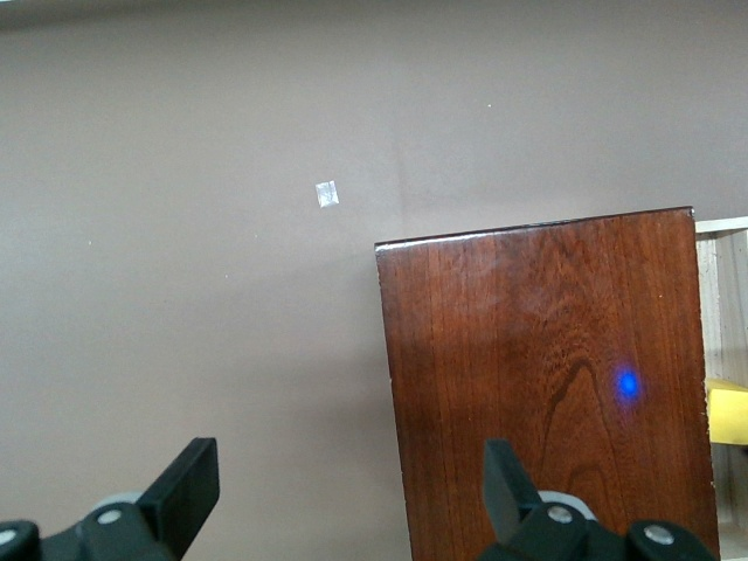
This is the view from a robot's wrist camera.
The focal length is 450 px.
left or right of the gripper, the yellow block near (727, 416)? right
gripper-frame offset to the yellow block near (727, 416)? right by 330 mm, down by 79 mm, forward by 242 mm
